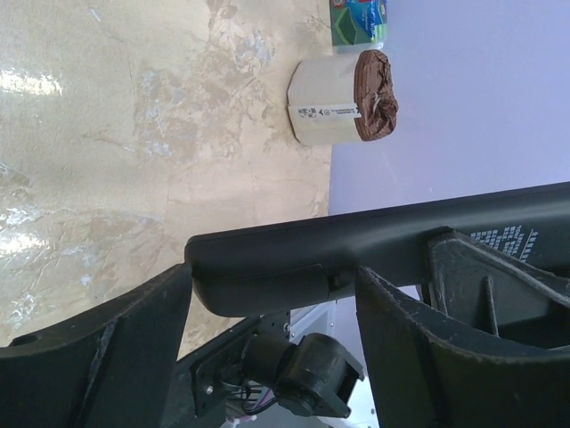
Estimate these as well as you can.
Q1. Which has more distance from the camera: the spot at (191,193) or the spot at (121,394)?
A1. the spot at (191,193)

Q2. How far away does the spot at (218,318) sit from the point where this was shot?
A2. 17 in

Q3. Estimate the distance that separates the spot at (58,365) and the spot at (398,19).
A3. 26 in

Q4. camera to the spot at (189,192) distance pls
A4. 14 in

Q5. Figure out whether the spot at (486,77) or the spot at (58,365) is nearer the camera.
A5. the spot at (58,365)

Q6. So how far away from us is the spot at (398,19) in this picture?
A6. 22 in

Q7. distance the spot at (121,394) and the spot at (218,318)
A7. 14 in

